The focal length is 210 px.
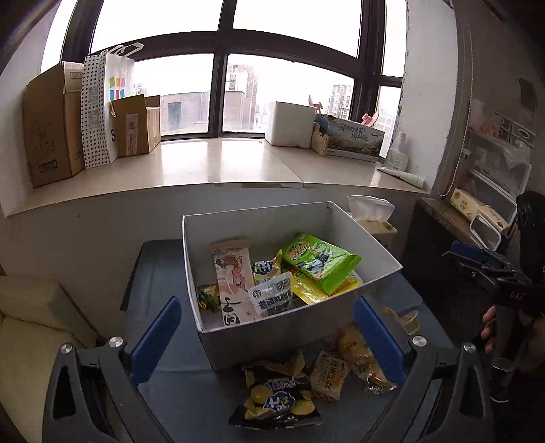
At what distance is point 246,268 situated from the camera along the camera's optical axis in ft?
1.072

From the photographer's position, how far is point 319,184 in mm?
470

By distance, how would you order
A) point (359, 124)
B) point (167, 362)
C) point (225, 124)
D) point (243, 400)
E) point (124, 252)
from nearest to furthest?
point (243, 400) → point (167, 362) → point (124, 252) → point (359, 124) → point (225, 124)

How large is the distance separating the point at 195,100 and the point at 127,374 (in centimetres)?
97.3

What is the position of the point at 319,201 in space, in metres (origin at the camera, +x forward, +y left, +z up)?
(0.494, -0.123, 0.084)

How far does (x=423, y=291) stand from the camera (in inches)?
44.82

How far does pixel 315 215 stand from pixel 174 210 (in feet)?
0.965

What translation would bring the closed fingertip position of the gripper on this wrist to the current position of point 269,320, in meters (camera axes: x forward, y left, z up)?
(0.055, -0.001, -0.044)

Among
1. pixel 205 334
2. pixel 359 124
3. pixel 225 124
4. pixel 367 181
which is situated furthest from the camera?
pixel 225 124

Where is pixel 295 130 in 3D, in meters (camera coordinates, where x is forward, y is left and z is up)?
(0.729, -0.103, 0.409)

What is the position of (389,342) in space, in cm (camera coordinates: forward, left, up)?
(6.7, -5.0, -4.3)

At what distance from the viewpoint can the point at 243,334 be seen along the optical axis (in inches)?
7.31

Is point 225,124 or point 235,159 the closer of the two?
point 235,159

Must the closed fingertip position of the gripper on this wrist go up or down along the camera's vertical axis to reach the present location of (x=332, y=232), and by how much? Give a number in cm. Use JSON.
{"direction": "up", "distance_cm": 4.2}

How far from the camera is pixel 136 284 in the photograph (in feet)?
1.087

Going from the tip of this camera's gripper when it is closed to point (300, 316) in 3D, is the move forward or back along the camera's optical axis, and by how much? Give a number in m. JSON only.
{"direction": "forward", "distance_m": 0.075}

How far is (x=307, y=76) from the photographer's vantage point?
2.534 ft

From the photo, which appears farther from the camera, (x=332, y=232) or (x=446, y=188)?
(x=446, y=188)

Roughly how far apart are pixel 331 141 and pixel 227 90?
0.506 meters

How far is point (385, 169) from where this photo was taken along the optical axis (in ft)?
2.279

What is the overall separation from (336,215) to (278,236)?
12.3 centimetres

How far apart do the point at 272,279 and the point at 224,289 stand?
0.072m

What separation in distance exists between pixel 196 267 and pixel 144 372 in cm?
31.8

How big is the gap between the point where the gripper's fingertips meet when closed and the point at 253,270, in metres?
0.199

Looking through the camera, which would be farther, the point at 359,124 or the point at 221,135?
the point at 221,135

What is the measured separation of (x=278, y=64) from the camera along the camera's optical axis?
710 millimetres

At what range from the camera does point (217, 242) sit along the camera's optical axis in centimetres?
35.8
